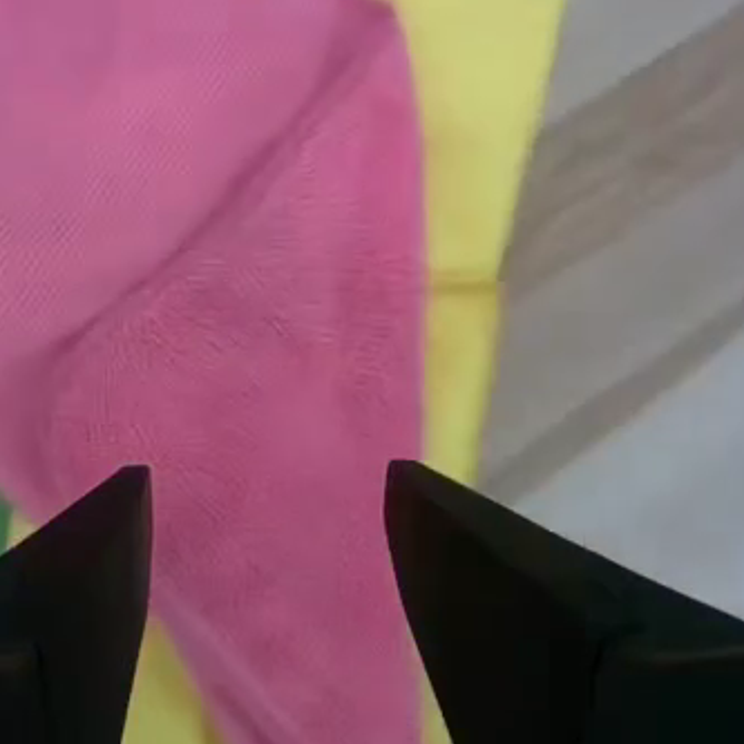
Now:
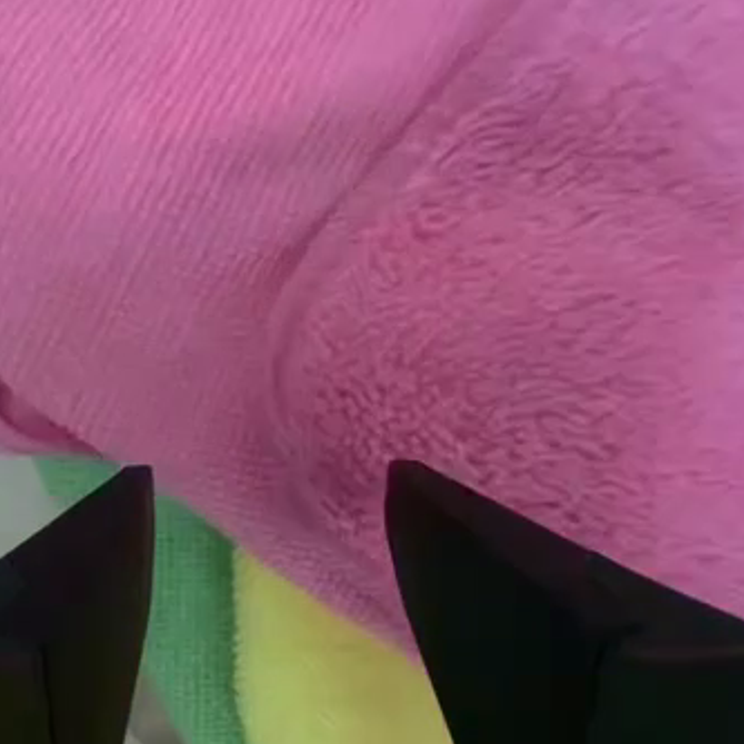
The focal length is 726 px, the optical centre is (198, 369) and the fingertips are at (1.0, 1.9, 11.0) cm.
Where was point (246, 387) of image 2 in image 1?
[32, 414]
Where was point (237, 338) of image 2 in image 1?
[28, 382]
